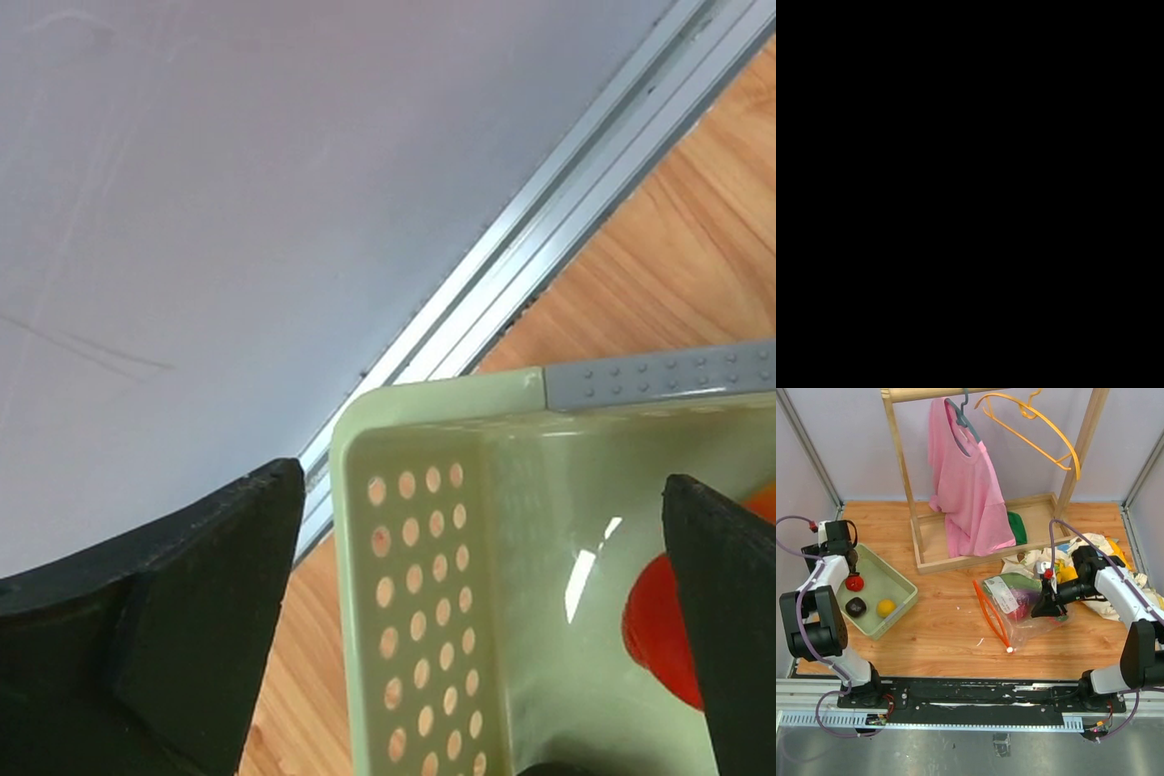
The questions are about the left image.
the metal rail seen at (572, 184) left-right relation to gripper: right
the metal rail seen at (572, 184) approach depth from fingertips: 16.6 cm
